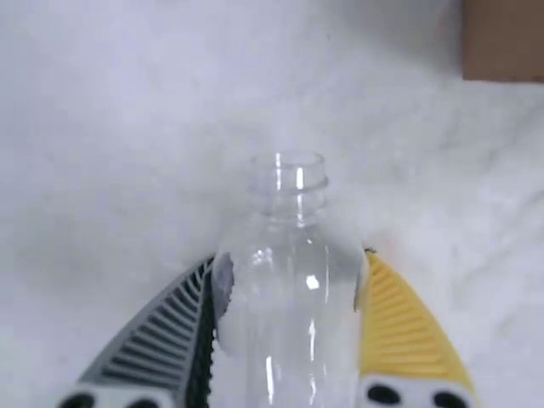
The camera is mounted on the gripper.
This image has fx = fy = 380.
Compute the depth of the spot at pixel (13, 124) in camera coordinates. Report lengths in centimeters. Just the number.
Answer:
11.5
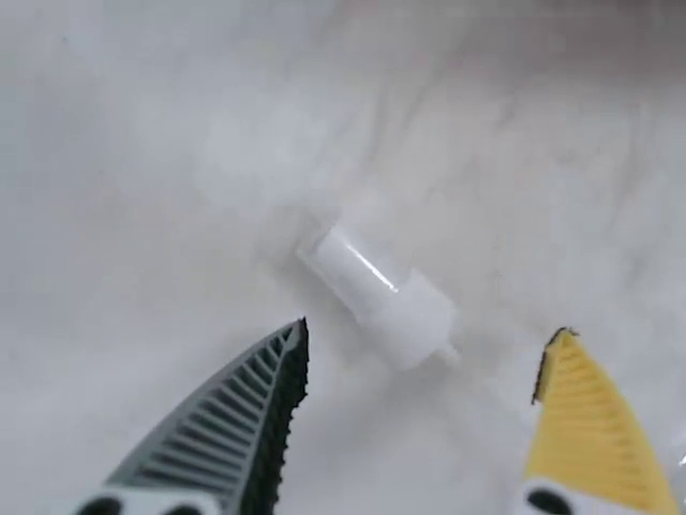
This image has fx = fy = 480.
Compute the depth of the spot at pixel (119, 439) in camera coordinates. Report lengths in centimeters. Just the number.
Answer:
14.5
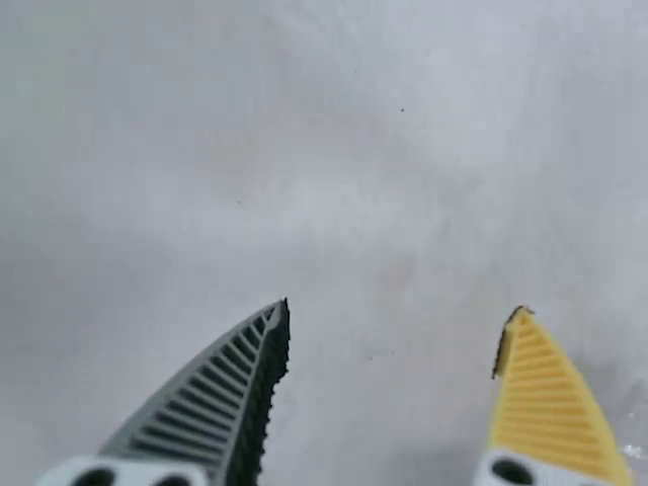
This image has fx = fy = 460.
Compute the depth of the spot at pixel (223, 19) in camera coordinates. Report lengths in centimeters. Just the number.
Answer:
15.0
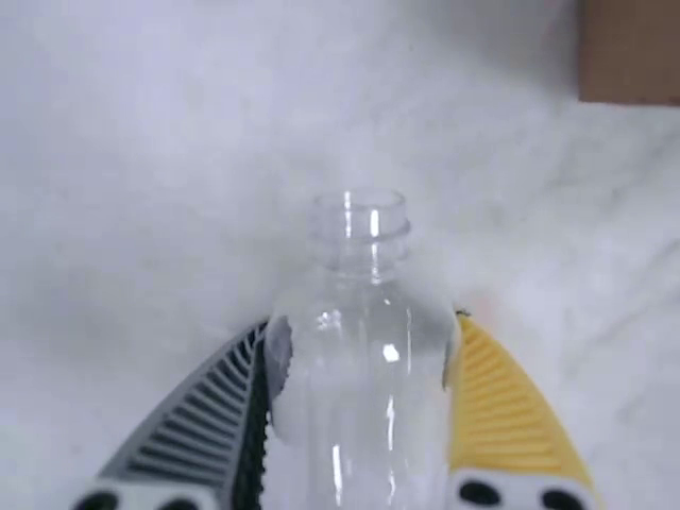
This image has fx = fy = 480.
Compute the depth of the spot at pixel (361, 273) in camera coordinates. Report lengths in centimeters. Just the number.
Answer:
13.1
